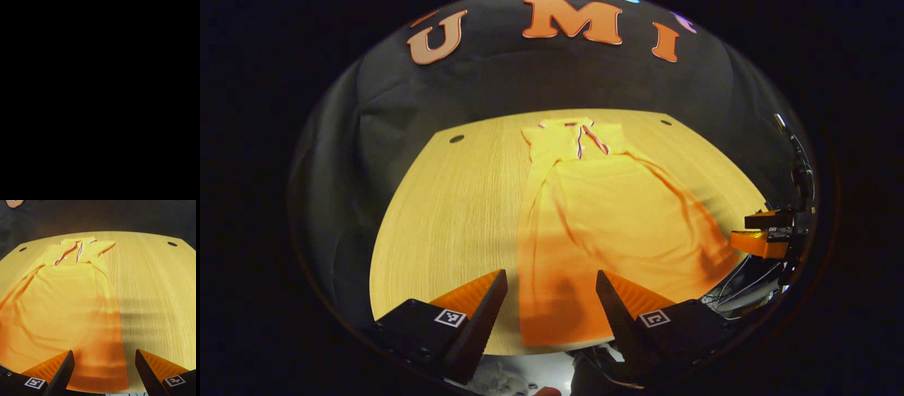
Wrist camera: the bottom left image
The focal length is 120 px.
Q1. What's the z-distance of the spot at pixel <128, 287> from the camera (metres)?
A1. 0.269

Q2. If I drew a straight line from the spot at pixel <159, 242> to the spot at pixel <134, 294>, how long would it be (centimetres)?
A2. 41.5

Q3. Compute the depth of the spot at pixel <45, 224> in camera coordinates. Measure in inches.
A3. 21.0

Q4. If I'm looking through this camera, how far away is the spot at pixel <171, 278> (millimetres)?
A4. 286

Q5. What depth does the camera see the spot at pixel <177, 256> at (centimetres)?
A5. 37.1

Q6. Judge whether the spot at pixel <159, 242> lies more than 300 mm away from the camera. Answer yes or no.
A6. Yes.

